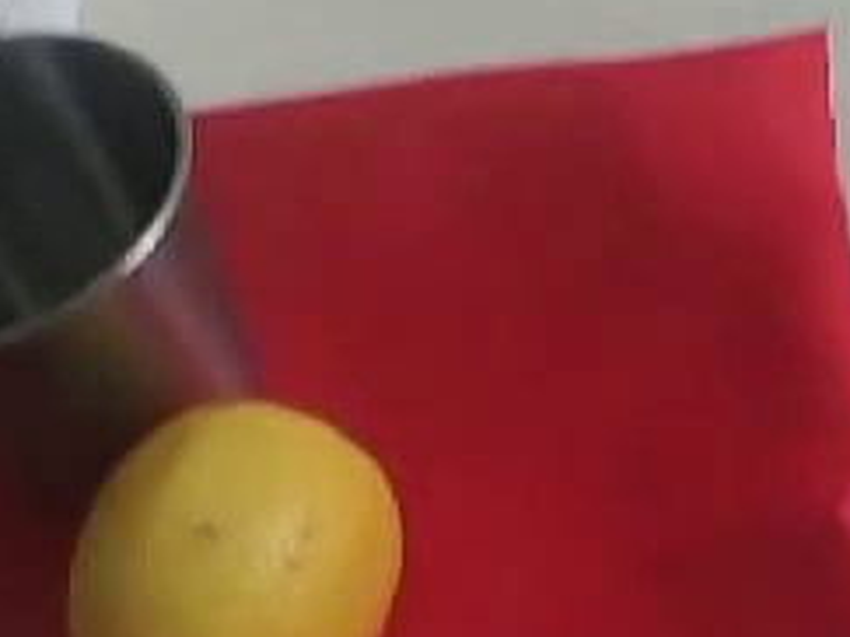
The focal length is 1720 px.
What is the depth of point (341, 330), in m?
0.366
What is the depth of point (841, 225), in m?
0.344
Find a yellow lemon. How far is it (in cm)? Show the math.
Pixel: (239, 540)
Endpoints: (81, 535), (380, 634)
Span in the image = sqrt((380 - 81)**2 + (634 - 535)**2) = 315 px
Actual span ~ 5.5 cm
Depth = focal length * actual span / span in the image = 1720 * 5.5 / 315 = 30.0 cm
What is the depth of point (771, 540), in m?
0.316
